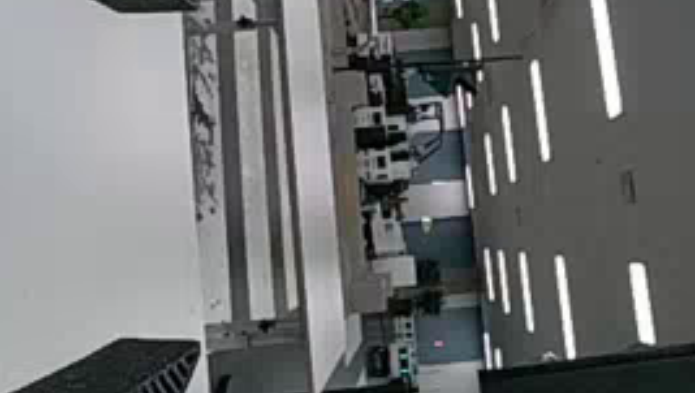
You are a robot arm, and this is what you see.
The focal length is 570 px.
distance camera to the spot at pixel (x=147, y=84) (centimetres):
62
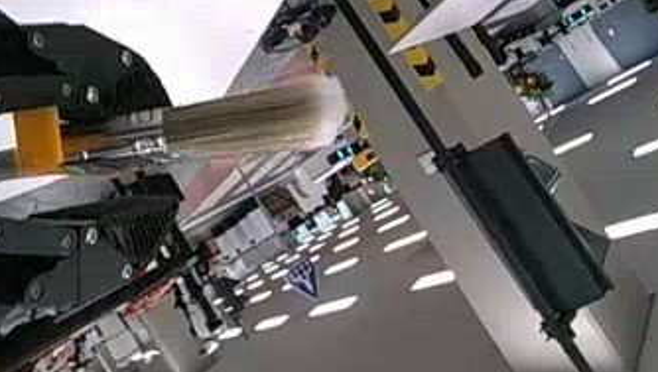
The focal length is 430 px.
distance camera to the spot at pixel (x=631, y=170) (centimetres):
526
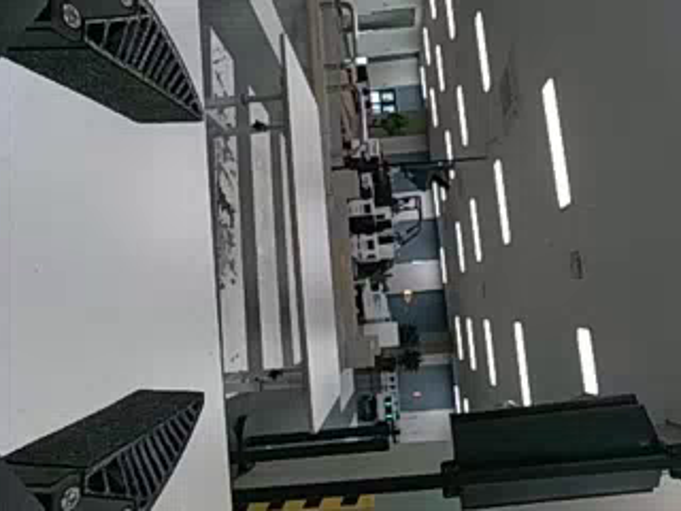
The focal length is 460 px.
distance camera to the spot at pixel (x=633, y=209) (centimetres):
308
